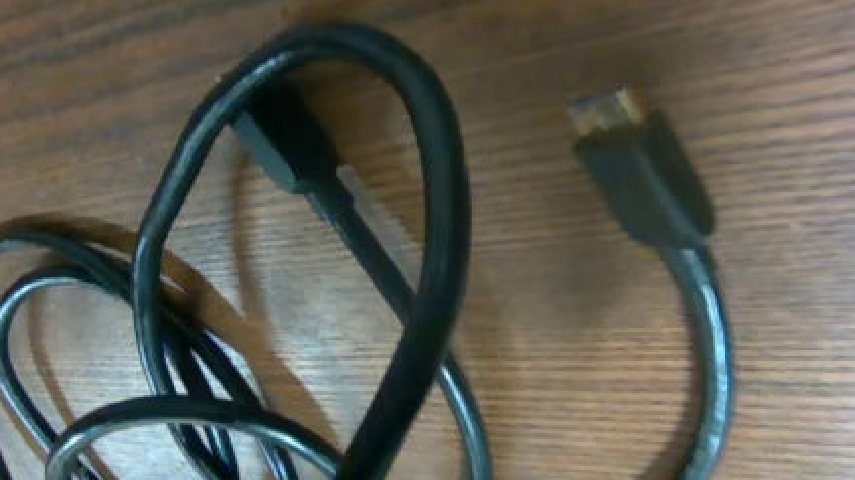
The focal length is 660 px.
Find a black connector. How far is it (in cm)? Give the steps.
Pixel: (629, 148)
Edge pixels: (599, 98), (686, 247)
Size in the image = sqrt((686 - 599)^2 + (247 - 98)^2) = 173 px
Actual size ≈ 2.7 cm
Distance from the camera = focal length * actual size / size in the image = 660 * 2.7 / 173 = 10.3 cm
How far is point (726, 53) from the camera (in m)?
0.098
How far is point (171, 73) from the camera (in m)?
0.145
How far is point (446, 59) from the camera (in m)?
0.117
